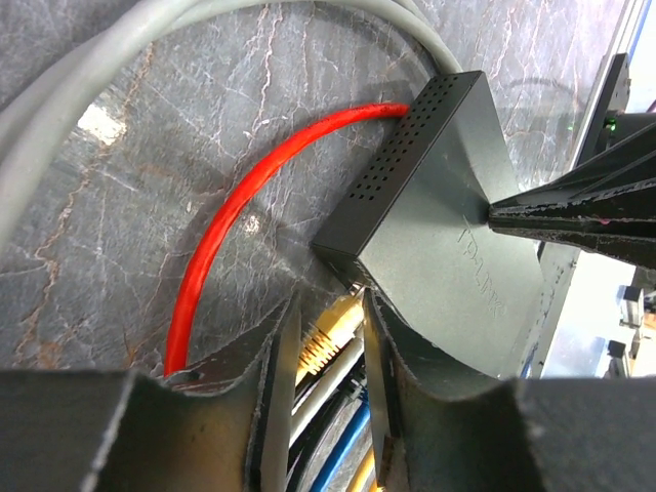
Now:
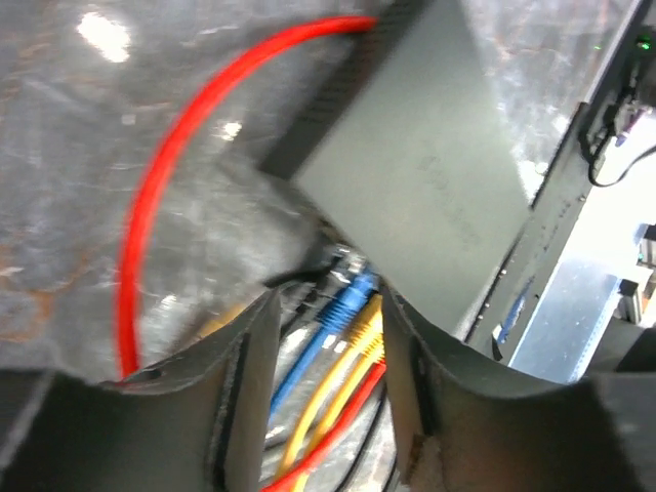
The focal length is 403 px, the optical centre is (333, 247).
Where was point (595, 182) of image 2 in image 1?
[582, 249]
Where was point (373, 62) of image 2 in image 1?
[412, 147]
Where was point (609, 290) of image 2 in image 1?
[599, 352]
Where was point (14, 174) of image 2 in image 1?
[76, 266]
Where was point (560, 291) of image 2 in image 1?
[560, 356]
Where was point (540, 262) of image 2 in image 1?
[542, 328]
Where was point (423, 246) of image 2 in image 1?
[455, 321]
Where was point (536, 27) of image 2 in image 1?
[526, 112]
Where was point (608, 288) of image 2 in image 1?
[598, 350]
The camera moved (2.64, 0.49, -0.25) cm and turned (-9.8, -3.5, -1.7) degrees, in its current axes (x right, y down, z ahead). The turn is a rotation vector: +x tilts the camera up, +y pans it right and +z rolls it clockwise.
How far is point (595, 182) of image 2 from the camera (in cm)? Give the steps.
In image 1: (582, 249)
Lens distortion: small
Without the rotation = (582, 249) rotated by (9.8, 3.5, 1.7) degrees = (622, 186)
Disparity in x = 622 - 595 = 27 px
Pixels from centre = 622 - 333 = 289 px
Depth = (focal length * move right - pixels from centre * move ahead) / disparity = (403 * 2.64 - 289 * (-0.25)) / 27 = (1063.92 - (-72.25)) / 27 = 1136.17 / 27 = 42.1 cm
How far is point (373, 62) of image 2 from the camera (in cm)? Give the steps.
In image 1: (412, 147)
Lens distortion: small
Without the rotation = (412, 147) rotated by (9.8, 3.5, 1.7) degrees = (448, 71)
Disparity in x = 448 - 373 = 75 px
Pixels from centre = 448 - 333 = 115 px
Depth = (focal length * move right - pixels from centre * move ahead) / disparity = (403 * 2.64 - 115 * (-0.25)) / 75 = (1063.92 - (-28.75)) / 75 = 1092.67 / 75 = 14.6 cm
